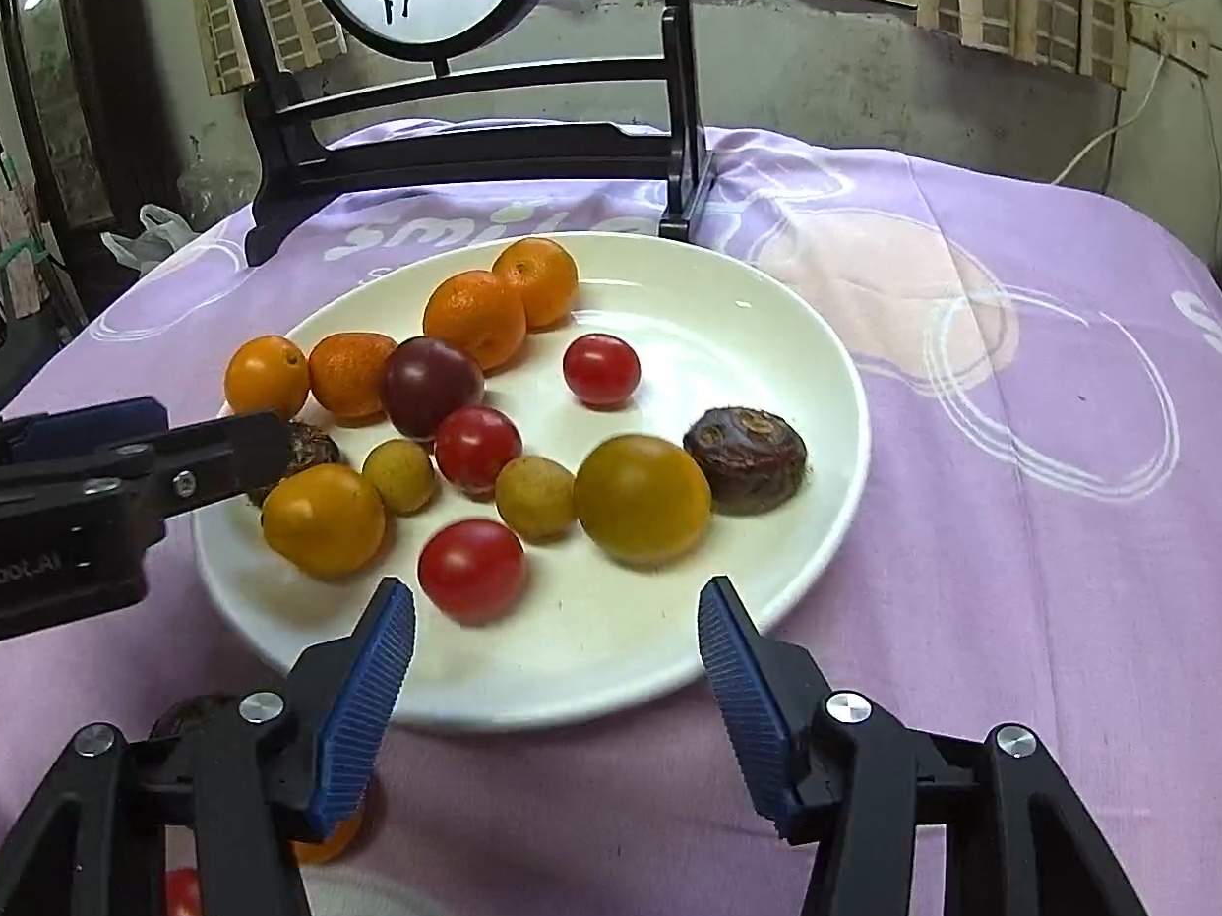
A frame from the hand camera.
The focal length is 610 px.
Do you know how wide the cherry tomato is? 3.1 cm
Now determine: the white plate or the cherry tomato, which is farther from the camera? the white plate
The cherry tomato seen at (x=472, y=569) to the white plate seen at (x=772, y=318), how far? 16.5 cm
